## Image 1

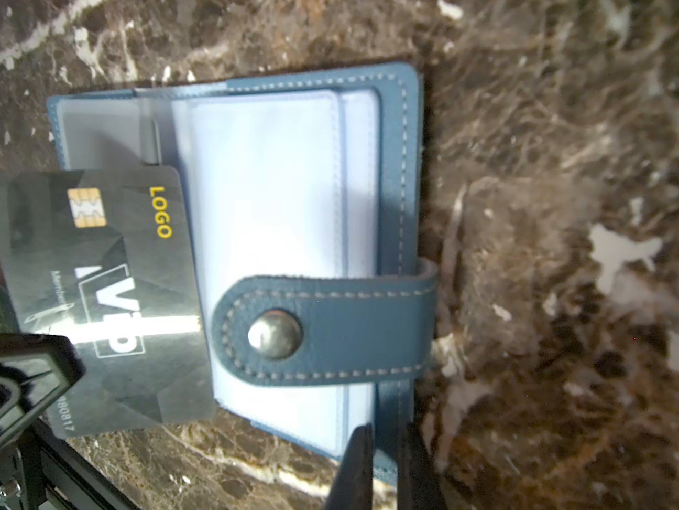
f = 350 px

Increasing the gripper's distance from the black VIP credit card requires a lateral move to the right.
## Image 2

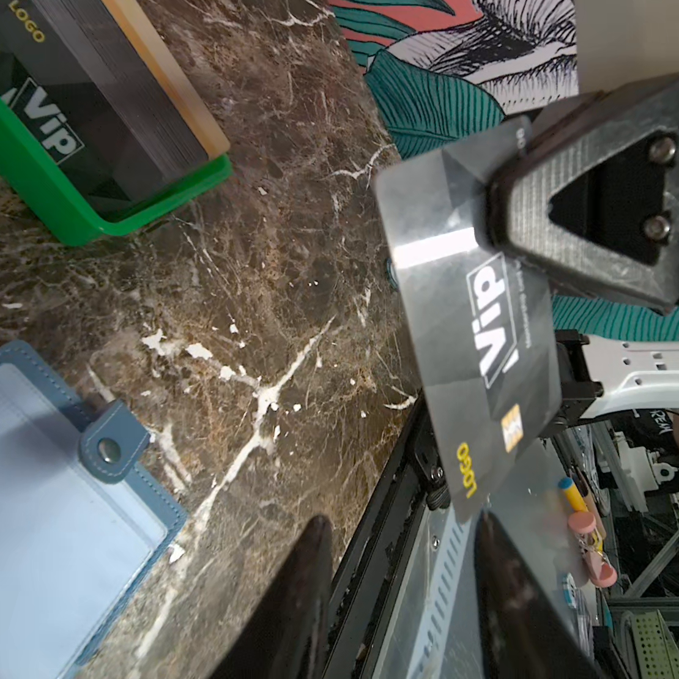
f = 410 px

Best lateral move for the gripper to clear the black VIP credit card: left.
